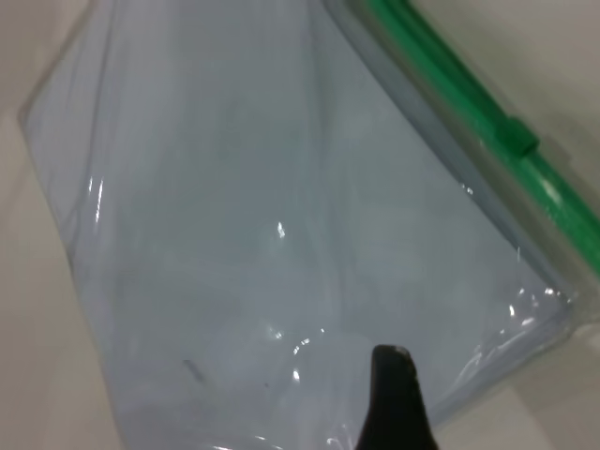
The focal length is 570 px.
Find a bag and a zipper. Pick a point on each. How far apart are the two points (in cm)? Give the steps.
Bag: at (280, 233), depth: about 23.9 cm
Zipper: at (440, 74), depth: about 20.2 cm
Difference in the image plane: about 8.0 cm
Depth difference = 23.9 - 20.2 = 3.7 cm
Distance = sqrt(difference in the image plane^2 + depth difference^2) = sqrt(8.0^2 + 3.7^2) = 8.8 cm
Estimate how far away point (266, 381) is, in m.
0.237
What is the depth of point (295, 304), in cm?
23.1
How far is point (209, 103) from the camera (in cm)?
27.3
